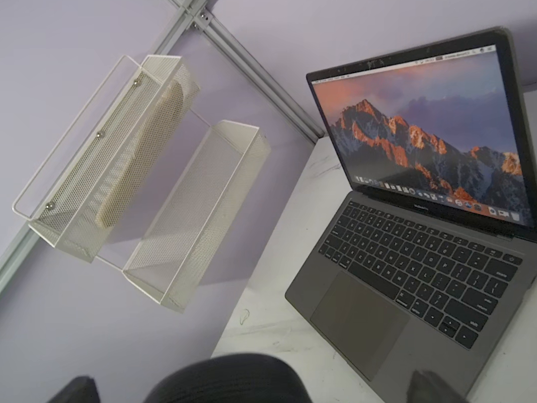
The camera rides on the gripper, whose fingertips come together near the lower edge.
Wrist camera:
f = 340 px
jaw tip to the laptop near (417, 274) distance - 0.386 m
